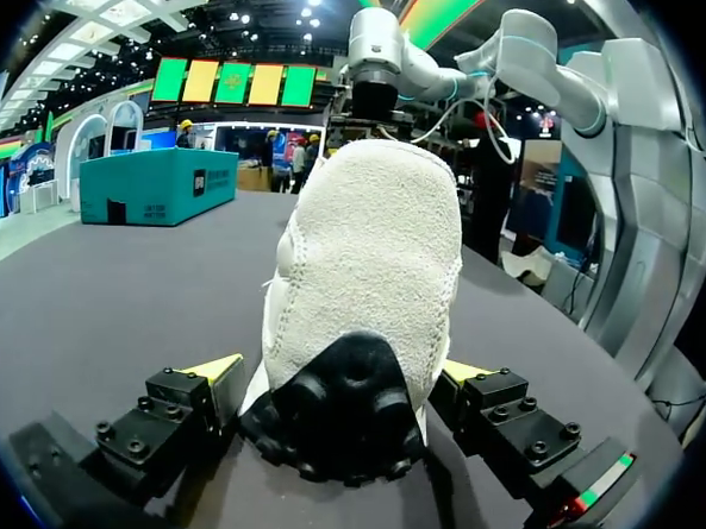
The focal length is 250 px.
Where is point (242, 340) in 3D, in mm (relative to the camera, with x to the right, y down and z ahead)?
(-75, 51, 154)

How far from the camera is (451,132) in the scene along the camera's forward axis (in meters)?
2.270

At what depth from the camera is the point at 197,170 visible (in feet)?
1.333

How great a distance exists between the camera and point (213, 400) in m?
0.066

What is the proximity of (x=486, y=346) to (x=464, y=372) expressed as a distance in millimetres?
132

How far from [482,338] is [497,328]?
0.111 ft

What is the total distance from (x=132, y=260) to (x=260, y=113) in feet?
18.918

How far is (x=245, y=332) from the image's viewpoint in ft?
0.534

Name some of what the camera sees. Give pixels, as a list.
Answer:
- shoe [369,258]

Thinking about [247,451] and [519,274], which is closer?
[247,451]

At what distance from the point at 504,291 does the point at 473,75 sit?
0.658 metres

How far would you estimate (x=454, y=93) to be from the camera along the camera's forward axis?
1.753 ft

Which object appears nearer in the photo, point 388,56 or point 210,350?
point 210,350

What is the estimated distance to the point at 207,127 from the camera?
427.1 cm

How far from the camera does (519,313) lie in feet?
0.853

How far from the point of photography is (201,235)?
339mm

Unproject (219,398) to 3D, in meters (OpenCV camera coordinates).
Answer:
(-0.046, 0.046, 0.069)

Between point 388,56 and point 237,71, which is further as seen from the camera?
point 237,71
